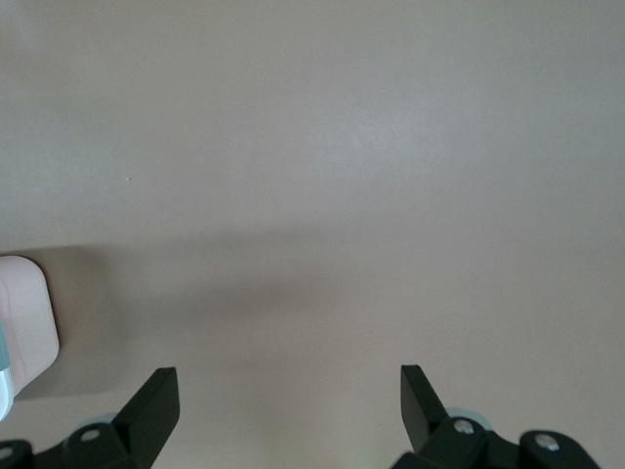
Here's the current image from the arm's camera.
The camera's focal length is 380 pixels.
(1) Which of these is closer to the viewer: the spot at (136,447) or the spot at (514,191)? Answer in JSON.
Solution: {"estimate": "spot at (136,447)"}
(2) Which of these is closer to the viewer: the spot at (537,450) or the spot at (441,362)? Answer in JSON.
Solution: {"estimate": "spot at (537,450)"}
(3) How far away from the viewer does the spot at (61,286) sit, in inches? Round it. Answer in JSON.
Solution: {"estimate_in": 24}
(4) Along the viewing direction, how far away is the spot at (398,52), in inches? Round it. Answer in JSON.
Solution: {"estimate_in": 21}
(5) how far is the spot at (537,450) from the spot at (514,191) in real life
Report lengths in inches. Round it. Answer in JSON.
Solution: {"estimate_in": 22}
